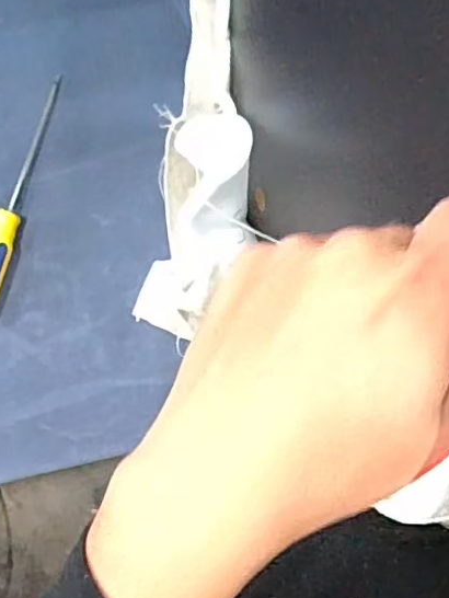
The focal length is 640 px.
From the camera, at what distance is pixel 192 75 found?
1.827ft

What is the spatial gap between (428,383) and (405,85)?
0.282 metres

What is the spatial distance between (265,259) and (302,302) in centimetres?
2.5

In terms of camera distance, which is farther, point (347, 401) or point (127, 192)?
point (127, 192)

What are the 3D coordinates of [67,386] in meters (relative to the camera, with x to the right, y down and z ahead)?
(-0.151, 0.084, 0.610)

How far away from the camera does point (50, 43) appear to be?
0.662 meters

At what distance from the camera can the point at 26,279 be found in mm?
649

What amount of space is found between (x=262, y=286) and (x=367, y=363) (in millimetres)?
43

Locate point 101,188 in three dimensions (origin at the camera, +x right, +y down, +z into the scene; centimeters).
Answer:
(-12.3, -10.9, 65.4)

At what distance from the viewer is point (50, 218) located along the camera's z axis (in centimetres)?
65.0

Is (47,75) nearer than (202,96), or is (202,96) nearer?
(202,96)

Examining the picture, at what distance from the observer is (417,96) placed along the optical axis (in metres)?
0.415

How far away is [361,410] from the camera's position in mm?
193

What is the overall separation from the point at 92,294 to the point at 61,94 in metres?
0.202

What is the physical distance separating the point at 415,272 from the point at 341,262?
0.022m

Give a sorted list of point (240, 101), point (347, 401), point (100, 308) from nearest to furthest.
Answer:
point (347, 401)
point (240, 101)
point (100, 308)

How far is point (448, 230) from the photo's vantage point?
0.676 ft

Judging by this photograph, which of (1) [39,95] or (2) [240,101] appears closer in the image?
(2) [240,101]

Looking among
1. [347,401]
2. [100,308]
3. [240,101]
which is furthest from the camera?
[100,308]

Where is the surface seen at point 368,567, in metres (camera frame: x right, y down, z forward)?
(0.076, 0.141, 0.329)

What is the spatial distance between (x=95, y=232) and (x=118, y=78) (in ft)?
0.499

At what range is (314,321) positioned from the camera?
0.197 meters

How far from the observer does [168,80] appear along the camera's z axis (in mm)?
651
